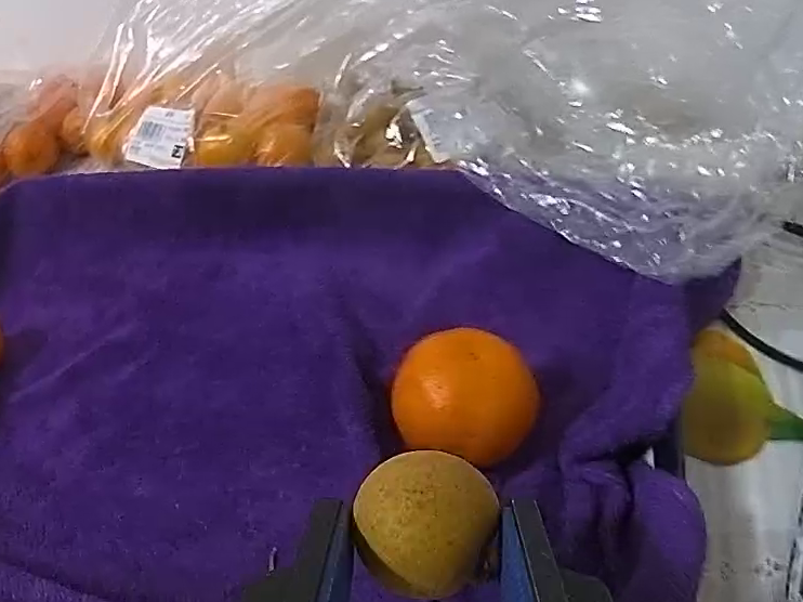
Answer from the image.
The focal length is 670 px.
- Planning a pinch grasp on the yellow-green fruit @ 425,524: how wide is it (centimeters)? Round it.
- 3cm
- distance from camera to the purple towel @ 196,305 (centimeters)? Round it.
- 28cm
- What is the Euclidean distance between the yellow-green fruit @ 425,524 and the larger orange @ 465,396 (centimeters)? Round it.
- 7cm
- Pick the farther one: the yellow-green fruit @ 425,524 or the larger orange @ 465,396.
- the larger orange
